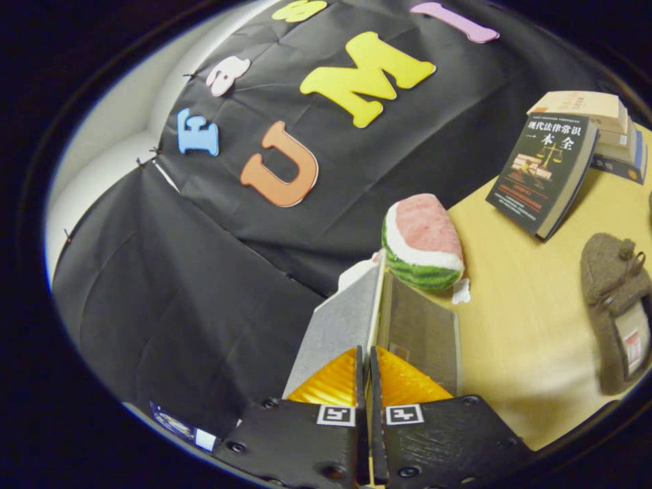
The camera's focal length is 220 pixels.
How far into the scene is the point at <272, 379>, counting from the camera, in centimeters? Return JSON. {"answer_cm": 77.6}
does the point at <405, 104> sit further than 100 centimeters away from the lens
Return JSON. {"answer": false}
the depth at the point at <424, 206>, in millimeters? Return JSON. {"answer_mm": 423}
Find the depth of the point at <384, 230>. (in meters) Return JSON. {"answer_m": 0.451}
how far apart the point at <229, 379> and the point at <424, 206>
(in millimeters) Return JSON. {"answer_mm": 1061}
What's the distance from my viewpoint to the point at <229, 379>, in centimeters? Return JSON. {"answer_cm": 71.1}
